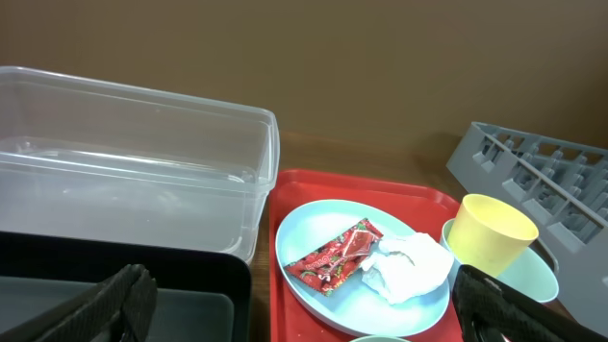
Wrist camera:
Find the depth of the white tissue at (x=410, y=266).
[A] 58.9 centimeters
[B] 30.7 centimeters
[C] 113.0 centimeters
[B] 30.7 centimeters
Do you think point (x=48, y=125) or point (x=188, y=289) is closer to the camera?
[A] point (x=188, y=289)
[B] point (x=48, y=125)
[A] point (x=188, y=289)
As seen in the photo, which lies farther from the camera: point (x=483, y=105) or point (x=387, y=33)?
[A] point (x=483, y=105)
[B] point (x=387, y=33)
[A] point (x=483, y=105)
What's the distance to point (x=216, y=246) from the camera position?
[A] 49.8 centimeters
[B] 19.8 centimeters
[C] 31.4 centimeters
[C] 31.4 centimeters
